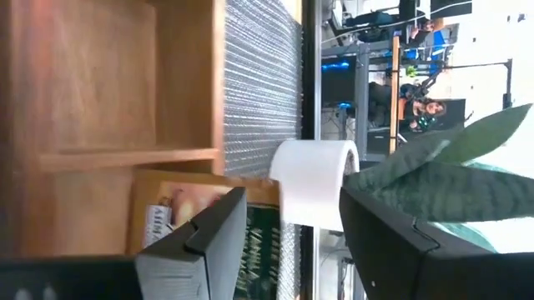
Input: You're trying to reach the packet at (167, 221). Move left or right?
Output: left
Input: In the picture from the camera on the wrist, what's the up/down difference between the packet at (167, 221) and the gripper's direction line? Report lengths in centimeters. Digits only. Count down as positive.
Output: +1.8
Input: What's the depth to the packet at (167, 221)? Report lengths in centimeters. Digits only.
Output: 12.3
